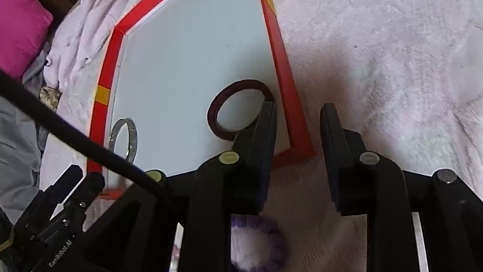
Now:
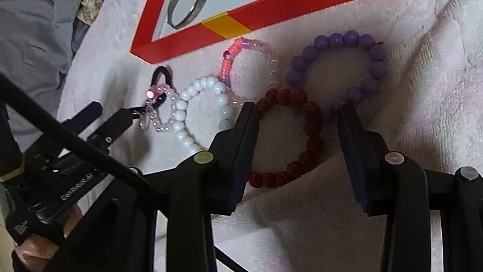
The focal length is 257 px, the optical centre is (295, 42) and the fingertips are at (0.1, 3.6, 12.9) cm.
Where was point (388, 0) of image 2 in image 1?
[283, 181]
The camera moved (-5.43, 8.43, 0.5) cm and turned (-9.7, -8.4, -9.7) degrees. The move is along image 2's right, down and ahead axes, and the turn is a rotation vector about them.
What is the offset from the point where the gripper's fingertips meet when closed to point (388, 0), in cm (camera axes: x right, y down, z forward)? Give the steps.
Same point in image 1: (283, 181)
Lens distortion: too large to triangulate
Depth ≈ 15.0 cm
Right of the camera ≈ 5.7 cm
Down from the camera ≈ -2.6 cm
From the fingertips = (right, down, depth) − fingertips = (5.7, -2.6, 15.0) − (0.1, 3.6, 12.9) = (5.6, -6.2, 2.1) cm
Between the fingers? no
